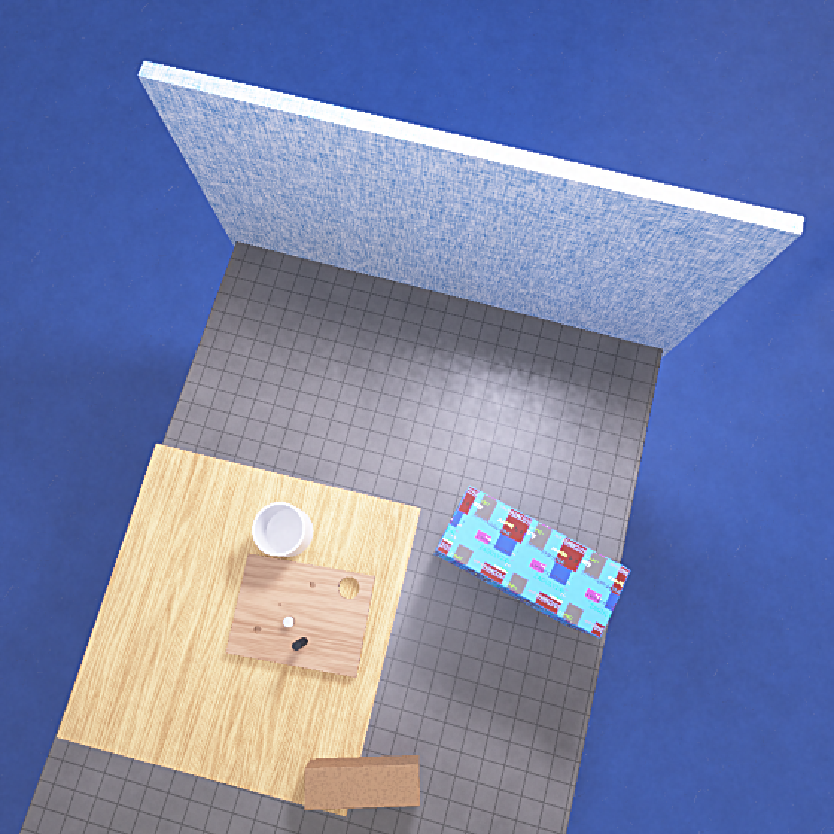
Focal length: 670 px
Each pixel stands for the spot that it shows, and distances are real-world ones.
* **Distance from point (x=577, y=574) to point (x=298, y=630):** 40 centimetres
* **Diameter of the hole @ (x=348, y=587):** 3 centimetres
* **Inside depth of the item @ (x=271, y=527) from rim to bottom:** 7 centimetres
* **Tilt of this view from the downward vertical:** 13 deg
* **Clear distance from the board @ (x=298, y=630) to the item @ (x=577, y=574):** 9 centimetres
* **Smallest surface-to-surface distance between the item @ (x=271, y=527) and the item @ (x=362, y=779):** 27 centimetres
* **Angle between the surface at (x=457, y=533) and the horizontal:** 1 deg
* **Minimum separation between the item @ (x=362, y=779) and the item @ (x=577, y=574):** 25 centimetres
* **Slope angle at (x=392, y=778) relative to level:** 0 deg
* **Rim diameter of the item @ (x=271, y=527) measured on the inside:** 7 centimetres
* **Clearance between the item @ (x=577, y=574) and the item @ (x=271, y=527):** 18 centimetres
